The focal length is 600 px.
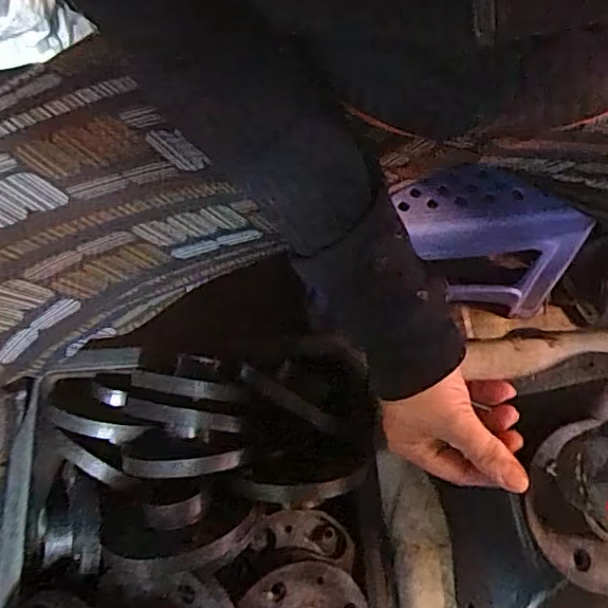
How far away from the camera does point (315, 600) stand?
418mm

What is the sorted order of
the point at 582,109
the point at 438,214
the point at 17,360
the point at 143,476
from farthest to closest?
the point at 438,214, the point at 143,476, the point at 17,360, the point at 582,109

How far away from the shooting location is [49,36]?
772 millimetres

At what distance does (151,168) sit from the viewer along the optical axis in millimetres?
365

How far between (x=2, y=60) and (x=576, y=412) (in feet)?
2.464

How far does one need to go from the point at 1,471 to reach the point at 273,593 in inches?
8.41

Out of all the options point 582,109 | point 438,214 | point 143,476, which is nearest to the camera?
point 582,109

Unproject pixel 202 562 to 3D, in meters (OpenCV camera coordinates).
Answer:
(-0.059, 0.150, 0.380)

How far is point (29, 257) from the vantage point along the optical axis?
1.132ft

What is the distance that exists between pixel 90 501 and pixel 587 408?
1.189ft

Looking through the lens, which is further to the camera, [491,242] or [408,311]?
[491,242]

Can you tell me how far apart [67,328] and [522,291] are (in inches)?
19.02

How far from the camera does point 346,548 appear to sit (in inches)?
17.91

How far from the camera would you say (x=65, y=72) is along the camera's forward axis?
0.360 meters

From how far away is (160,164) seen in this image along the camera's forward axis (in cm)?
36.6

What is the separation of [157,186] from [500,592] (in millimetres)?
355

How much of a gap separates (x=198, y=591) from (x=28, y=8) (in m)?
0.652

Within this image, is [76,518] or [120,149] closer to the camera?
[120,149]

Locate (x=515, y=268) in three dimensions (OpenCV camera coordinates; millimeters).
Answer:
(272, -48, 757)

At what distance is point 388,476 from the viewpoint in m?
0.458

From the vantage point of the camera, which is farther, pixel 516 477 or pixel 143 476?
pixel 143 476

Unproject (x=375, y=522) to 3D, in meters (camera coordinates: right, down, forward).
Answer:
(0.054, 0.158, 0.457)

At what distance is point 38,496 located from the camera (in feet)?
1.531
